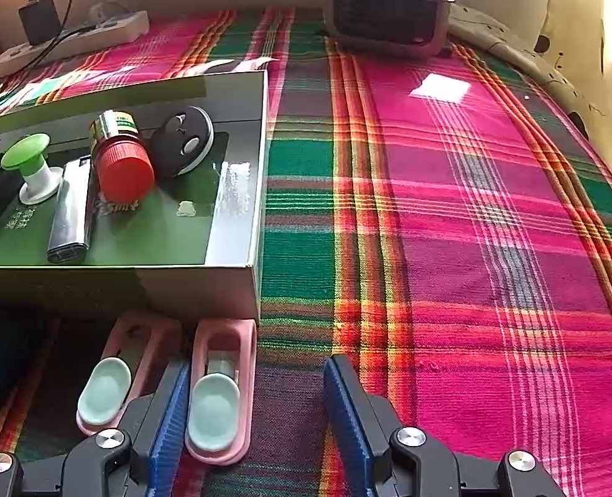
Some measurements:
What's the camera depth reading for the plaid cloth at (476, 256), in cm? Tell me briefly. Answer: Approximately 16.6 cm.
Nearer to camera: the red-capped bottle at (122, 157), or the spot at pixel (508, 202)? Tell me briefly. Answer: The closer one is the red-capped bottle at (122, 157).
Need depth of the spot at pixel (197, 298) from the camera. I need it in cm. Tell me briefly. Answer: 12.6 cm, roughly.
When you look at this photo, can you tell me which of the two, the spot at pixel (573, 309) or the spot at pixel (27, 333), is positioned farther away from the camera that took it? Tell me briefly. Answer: It's the spot at pixel (573, 309).
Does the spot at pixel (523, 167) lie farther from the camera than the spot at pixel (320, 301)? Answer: yes
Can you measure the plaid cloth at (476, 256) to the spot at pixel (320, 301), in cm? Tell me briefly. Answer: That's roughly 7.8 cm.
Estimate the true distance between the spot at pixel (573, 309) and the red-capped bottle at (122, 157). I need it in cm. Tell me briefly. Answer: About 22.5 cm apart.
